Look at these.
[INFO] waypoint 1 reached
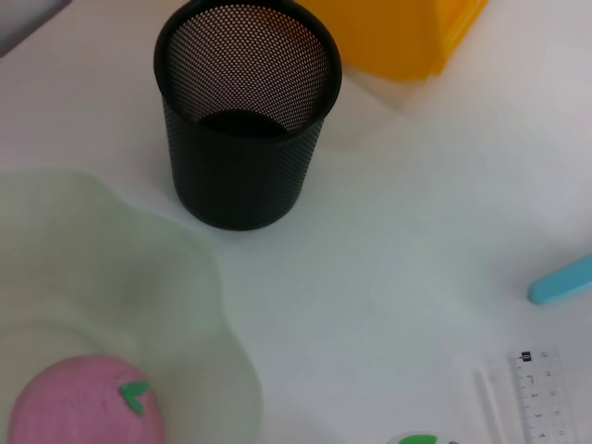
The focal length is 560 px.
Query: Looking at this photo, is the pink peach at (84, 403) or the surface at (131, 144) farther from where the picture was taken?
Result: The surface at (131, 144)
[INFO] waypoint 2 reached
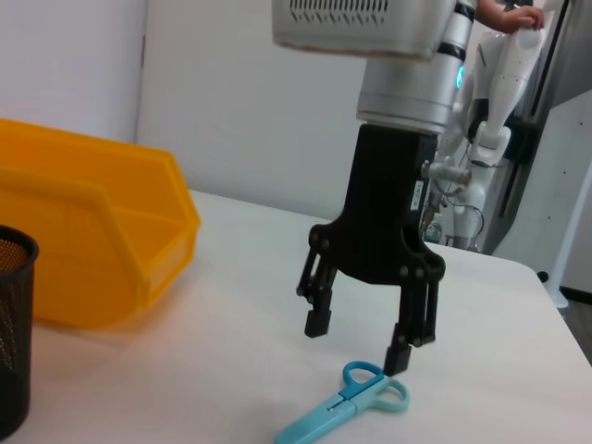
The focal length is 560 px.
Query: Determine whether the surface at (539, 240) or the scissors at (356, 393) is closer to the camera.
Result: The scissors at (356, 393)
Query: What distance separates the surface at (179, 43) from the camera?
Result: Around 78.6 cm
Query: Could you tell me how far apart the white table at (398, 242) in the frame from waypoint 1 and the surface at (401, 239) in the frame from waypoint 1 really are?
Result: Around 0.3 cm
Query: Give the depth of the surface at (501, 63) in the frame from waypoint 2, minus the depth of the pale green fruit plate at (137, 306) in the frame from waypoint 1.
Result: 143.9 cm
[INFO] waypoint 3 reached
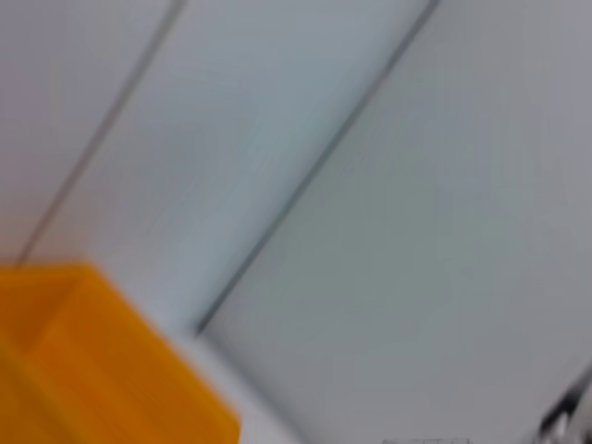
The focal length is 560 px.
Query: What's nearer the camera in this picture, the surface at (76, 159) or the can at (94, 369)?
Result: The surface at (76, 159)
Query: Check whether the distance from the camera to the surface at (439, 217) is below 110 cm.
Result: Yep
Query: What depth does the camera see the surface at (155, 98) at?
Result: Around 50.8 cm
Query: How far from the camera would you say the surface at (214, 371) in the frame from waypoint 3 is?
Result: Around 91.0 cm
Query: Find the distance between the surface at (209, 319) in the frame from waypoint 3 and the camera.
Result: Around 96.4 cm
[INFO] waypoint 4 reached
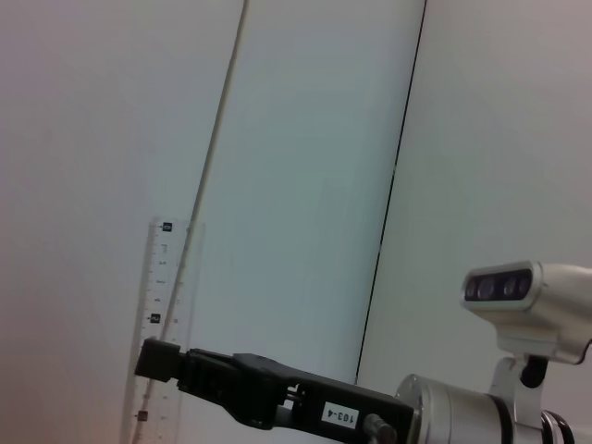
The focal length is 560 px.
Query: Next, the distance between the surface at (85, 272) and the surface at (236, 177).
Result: Around 18.9 cm
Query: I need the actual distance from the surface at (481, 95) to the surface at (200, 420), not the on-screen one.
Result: Around 59.3 cm
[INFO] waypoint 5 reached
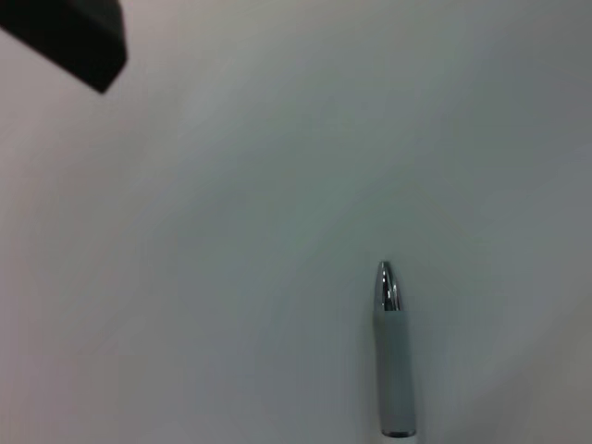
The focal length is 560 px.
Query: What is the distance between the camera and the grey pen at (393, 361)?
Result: Around 19.4 cm
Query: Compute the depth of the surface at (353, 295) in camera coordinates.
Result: Around 19.7 cm
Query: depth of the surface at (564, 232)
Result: Around 18.7 cm
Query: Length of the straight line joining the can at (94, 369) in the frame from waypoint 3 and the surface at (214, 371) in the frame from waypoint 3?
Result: Around 36.3 cm
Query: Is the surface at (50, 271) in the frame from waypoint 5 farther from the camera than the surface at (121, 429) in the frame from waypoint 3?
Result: Nope
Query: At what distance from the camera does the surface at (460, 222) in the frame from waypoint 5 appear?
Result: Around 19.3 cm
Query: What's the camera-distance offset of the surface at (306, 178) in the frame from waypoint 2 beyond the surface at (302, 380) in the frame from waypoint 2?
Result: Around 39.7 cm
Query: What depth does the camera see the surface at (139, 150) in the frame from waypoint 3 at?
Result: Around 53.9 cm
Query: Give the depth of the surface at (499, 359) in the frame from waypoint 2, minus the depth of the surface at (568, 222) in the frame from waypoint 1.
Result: 14.2 cm
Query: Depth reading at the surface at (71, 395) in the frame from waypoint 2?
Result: Around 35.9 cm
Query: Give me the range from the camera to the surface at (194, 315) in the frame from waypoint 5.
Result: Around 20.6 cm
